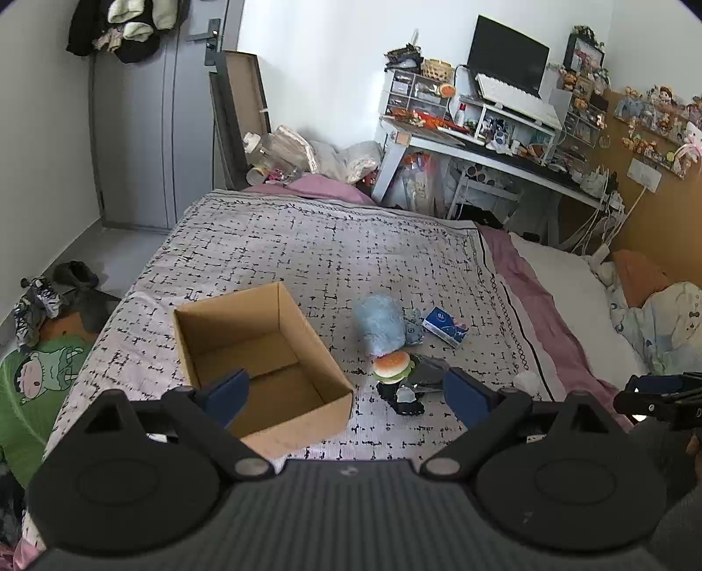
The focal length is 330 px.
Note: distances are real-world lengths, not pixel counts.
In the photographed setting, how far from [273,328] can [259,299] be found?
0.06m

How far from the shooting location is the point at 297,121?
3.901ft

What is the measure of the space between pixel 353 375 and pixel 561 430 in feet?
1.30

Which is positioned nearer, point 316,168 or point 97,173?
point 316,168

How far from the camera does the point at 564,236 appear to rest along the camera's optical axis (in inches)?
49.46

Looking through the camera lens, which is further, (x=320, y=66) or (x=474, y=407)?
(x=320, y=66)

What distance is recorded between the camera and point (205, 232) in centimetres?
66.5

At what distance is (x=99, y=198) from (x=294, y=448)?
5.721 feet

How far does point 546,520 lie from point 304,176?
1024 mm

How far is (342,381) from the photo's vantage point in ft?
1.10

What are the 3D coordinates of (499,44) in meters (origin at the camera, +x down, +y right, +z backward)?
(-0.983, 0.602, -0.906)

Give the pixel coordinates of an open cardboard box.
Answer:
[259,359]

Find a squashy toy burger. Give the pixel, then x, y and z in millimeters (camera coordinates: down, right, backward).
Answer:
(392, 365), at (98, 60, -430)

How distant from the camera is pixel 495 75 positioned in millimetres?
993

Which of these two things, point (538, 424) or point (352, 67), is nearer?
point (538, 424)

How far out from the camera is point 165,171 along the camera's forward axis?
50.57 inches

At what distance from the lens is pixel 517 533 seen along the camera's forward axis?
0.123ft

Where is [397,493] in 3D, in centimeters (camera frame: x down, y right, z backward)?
(3.7, 0.9, -5.2)

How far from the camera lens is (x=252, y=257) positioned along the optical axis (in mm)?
637
